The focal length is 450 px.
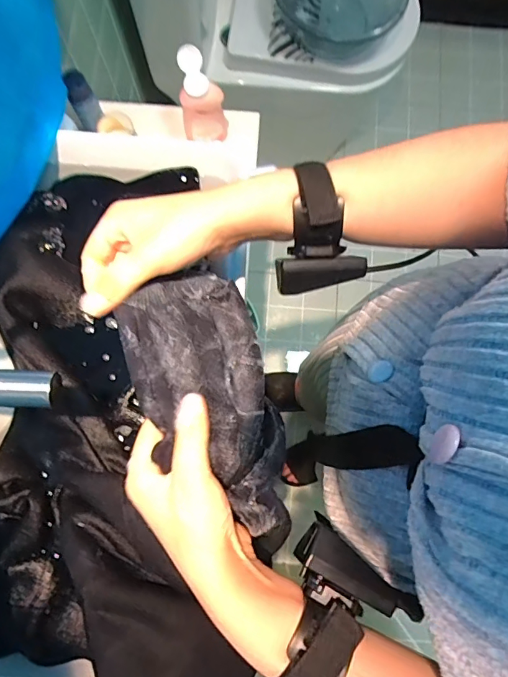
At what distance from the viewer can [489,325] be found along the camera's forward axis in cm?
21.9

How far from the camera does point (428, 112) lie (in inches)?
57.76

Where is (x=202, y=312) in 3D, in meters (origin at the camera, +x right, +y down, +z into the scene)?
(-0.039, -0.020, 0.348)

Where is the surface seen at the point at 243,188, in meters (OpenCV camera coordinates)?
(-0.007, -0.108, 0.327)

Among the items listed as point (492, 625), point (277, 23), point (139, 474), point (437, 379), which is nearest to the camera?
point (492, 625)

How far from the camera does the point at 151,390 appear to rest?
0.309 metres

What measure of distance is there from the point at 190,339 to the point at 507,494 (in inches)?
8.42

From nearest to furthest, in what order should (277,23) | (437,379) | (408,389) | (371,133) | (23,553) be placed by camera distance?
1. (437,379)
2. (408,389)
3. (23,553)
4. (277,23)
5. (371,133)

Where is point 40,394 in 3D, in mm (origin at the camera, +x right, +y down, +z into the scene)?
(-146, 38, 310)

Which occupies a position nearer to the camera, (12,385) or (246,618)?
(246,618)

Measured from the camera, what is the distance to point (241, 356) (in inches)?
14.79

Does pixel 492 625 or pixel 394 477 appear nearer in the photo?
pixel 492 625

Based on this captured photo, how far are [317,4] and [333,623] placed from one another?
1.236m

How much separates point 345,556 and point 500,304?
0.199m

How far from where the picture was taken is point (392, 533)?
1.144ft

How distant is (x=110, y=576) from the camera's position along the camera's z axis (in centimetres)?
36.6

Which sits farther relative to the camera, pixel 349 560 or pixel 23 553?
pixel 23 553

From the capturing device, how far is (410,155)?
0.310m

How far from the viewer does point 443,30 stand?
1412 millimetres

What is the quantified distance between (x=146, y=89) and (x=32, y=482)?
1019 mm

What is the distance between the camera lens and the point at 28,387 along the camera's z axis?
0.312 meters

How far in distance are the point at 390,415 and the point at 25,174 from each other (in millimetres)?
415

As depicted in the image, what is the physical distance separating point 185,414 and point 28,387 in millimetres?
111
